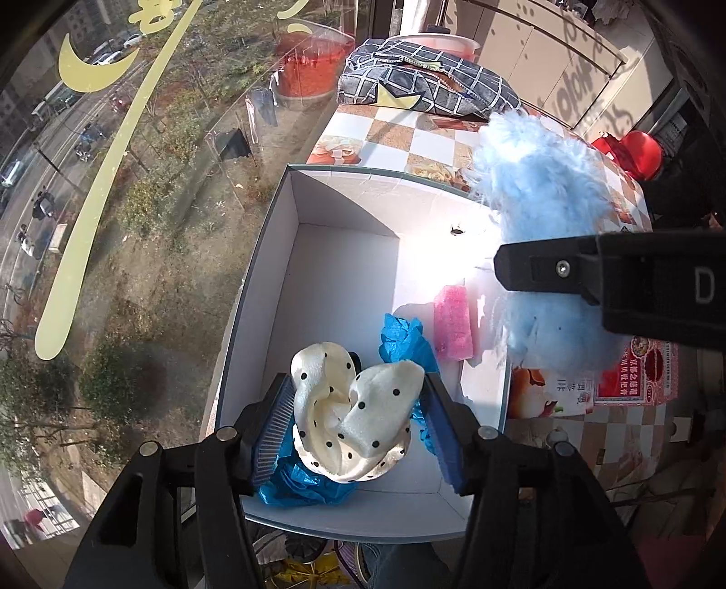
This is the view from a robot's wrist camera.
When the white cardboard box at (x=354, y=246) and the blue cloth at (x=404, y=342) are compared by camera distance, the farther is the white cardboard box.
The physical width of the pink block comes out to 0.035 m.
A string stretched from the white cardboard box at (x=354, y=246) to the pink block at (x=452, y=328) would measure 0.139 m.
